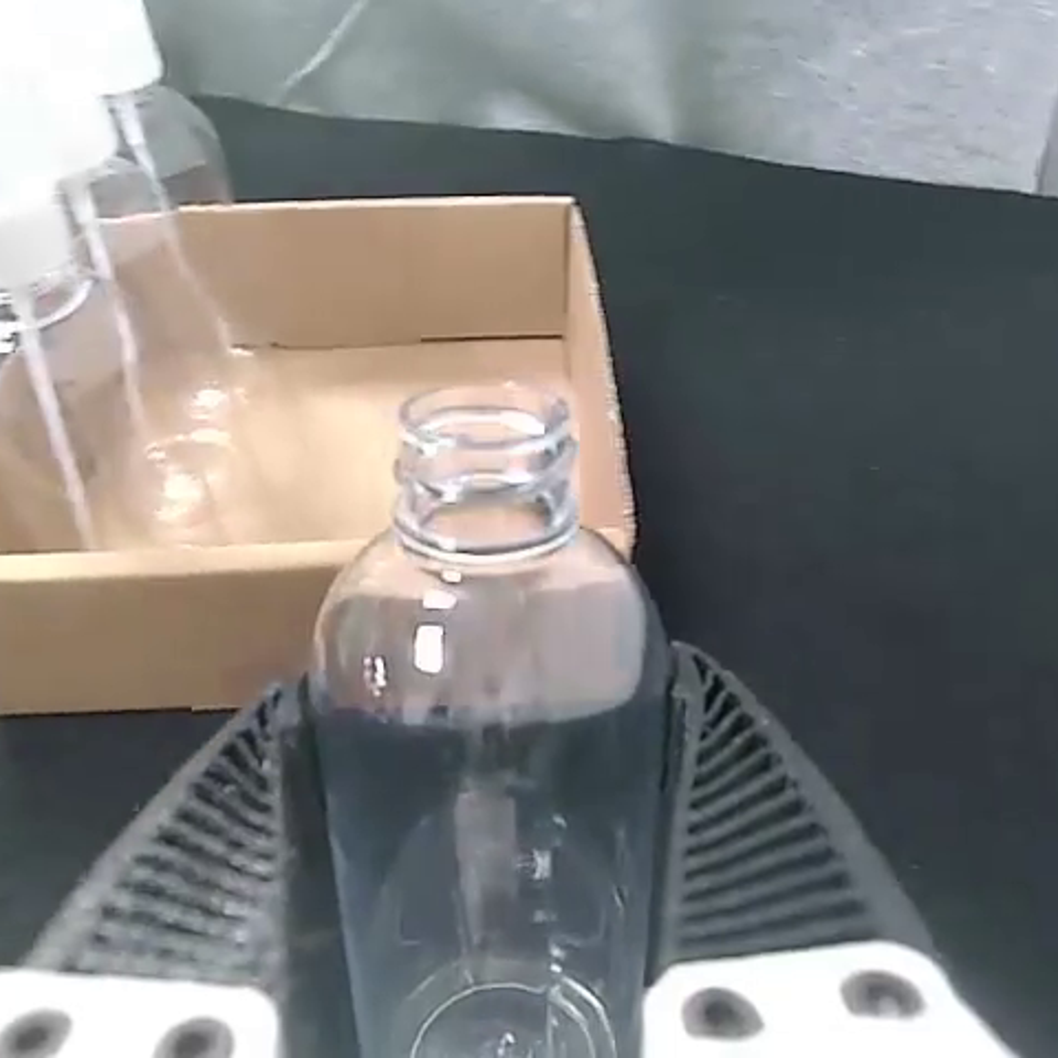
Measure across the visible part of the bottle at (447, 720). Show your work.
Physical span ≈ 3.9 cm
Edges: (311, 720), (664, 720)
Apparent span = 664 - 311 = 353 px
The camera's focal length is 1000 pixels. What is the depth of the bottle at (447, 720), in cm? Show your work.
Depth = focal length · physical span / apparent span = 1000 · 3.9 / 353 = 11.0 cm
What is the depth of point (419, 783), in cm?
10.5
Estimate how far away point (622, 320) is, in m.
0.338
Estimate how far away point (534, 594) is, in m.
0.103
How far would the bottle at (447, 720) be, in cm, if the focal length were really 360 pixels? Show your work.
Depth = focal length · physical span / apparent span = 360 · 3.9 / 353 = 4.0 cm
